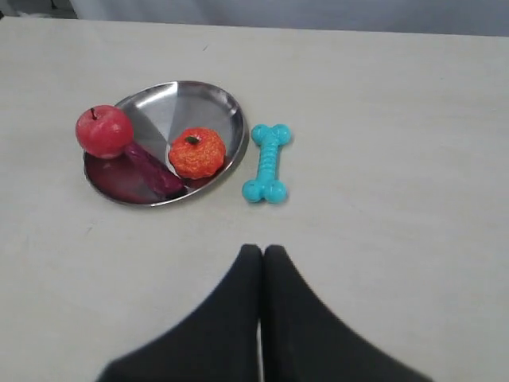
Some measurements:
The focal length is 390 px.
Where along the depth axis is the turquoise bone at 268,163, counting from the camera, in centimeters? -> approx. 54.5 centimeters
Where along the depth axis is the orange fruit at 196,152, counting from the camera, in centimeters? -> approx. 54.2 centimeters
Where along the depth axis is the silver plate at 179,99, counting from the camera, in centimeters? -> approx. 68.6 centimeters
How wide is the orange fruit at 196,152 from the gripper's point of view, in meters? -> approx. 0.082 meters
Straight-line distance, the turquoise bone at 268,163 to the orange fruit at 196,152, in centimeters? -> approx. 10.0 centimeters
